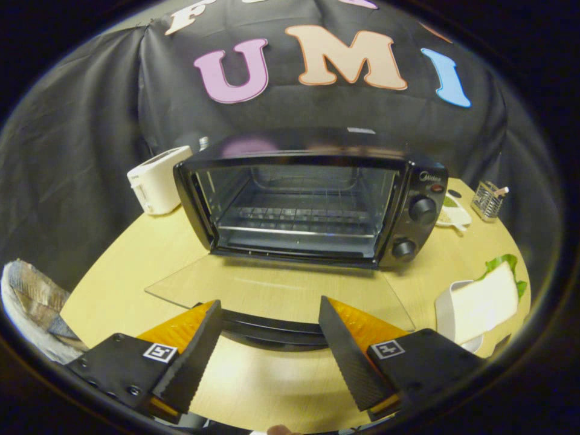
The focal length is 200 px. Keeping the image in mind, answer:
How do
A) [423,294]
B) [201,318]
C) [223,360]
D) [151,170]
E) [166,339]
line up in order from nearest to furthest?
[166,339] < [201,318] < [223,360] < [423,294] < [151,170]

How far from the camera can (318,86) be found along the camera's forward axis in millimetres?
487

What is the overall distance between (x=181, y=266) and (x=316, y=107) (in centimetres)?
63.0

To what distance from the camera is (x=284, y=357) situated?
0.577ft

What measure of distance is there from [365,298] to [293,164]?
0.214m

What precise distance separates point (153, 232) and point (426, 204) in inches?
20.40

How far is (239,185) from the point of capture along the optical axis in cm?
35.1

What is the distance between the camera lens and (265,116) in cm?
59.4

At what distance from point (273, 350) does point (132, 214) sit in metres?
0.856

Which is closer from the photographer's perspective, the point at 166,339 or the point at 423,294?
the point at 166,339

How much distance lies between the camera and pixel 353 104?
1.675 ft

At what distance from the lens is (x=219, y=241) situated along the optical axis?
0.295 meters

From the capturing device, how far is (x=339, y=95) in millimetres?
499

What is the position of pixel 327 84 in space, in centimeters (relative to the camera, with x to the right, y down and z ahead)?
(12.6, -47.7, 47.8)

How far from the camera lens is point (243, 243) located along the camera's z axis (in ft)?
0.970

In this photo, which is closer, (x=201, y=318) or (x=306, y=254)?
(x=201, y=318)

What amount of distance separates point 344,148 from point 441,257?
28.4 cm

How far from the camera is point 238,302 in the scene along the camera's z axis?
0.797 feet

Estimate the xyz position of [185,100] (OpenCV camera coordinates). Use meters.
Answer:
(-0.396, -0.538, 0.565)

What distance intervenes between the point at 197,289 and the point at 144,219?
34.6 cm

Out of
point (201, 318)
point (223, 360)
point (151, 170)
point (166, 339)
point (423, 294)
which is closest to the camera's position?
point (166, 339)

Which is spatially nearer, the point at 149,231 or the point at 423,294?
the point at 423,294

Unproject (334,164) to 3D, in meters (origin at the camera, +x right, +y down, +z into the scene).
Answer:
(0.043, -0.059, 0.182)
